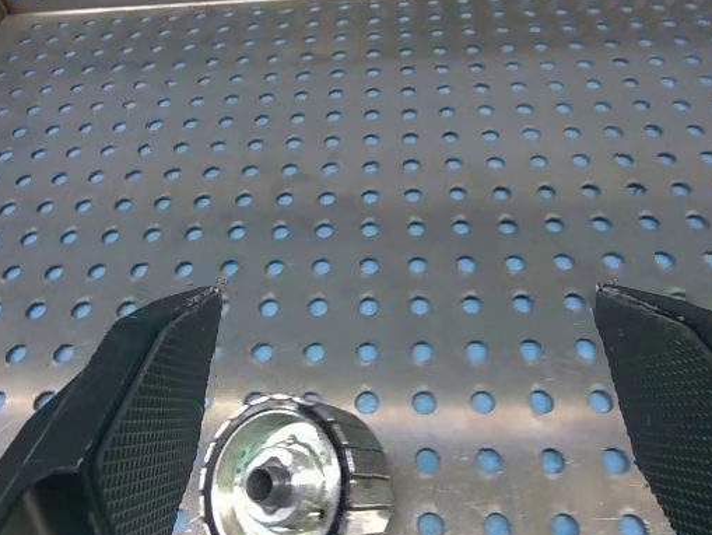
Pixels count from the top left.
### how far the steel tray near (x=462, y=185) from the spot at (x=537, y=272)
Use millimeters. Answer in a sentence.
Measured in 3D, the distance from the steel tray near (x=462, y=185) to the spot at (x=537, y=272) is 50 mm.

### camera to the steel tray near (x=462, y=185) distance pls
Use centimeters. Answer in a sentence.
The estimated depth of the steel tray near (x=462, y=185) from the camera is 23.1 cm.

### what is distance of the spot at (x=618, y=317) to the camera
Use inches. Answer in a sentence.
Relative to the camera, the spot at (x=618, y=317) sits at a depth of 3.8 in.

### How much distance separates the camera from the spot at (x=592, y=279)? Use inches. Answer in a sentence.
Measured from the camera, the spot at (x=592, y=279) is 7.9 in away.

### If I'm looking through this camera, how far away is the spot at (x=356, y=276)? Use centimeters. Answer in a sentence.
The spot at (x=356, y=276) sits 20.6 cm from the camera.

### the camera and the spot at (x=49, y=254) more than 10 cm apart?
yes

